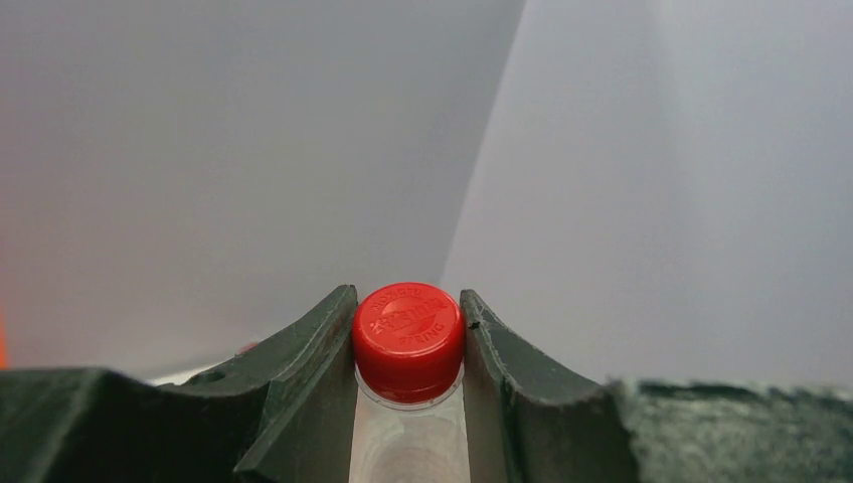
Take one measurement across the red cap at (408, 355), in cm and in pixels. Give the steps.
True size ≈ 3.2 cm
Edge pixels: (408, 283), (408, 403)
Size in pixels = 403 − 283 = 120 px
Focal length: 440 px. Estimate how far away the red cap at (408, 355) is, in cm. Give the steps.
Distance from the camera = focal length × true size / size in pixels = 440 × 3.2 / 120 = 11.7 cm
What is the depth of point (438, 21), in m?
0.833
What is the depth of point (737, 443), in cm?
3.0
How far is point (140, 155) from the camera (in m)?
0.617
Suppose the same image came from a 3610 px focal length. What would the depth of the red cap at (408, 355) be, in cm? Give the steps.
Distance from the camera = focal length × true size / size in pixels = 3610 × 3.2 / 120 = 96.3 cm
